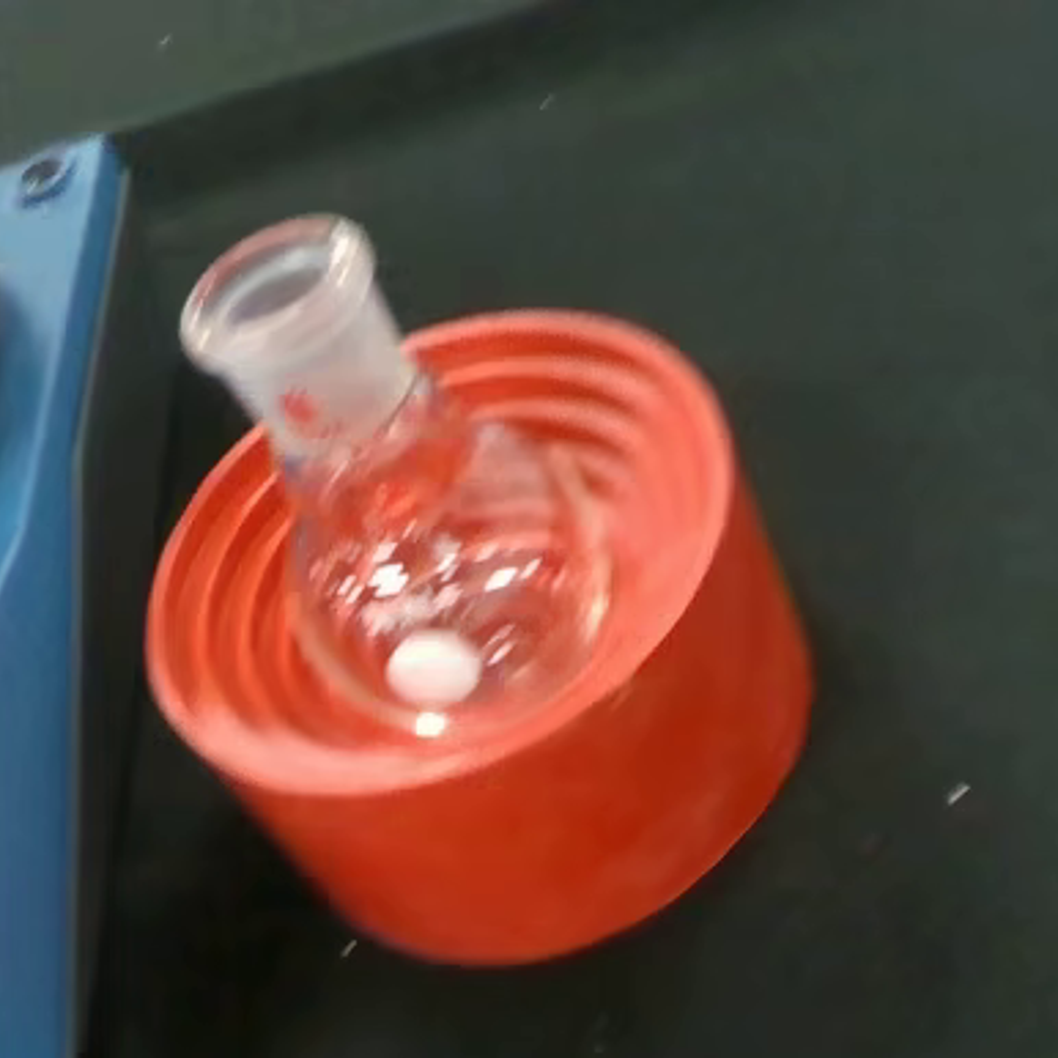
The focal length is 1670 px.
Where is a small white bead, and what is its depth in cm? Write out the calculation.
Pixel: (428, 667)
Opposite edges: (387, 670), (478, 670)
Span in pixels = 478 - 387 = 91 px
Actual span ~ 1.3 cm
Depth = focal length * actual span / span in pixels = 1670 * 1.3 / 91 = 23.9 cm
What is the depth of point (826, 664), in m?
0.270
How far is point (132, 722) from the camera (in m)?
0.312
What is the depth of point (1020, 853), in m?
0.238
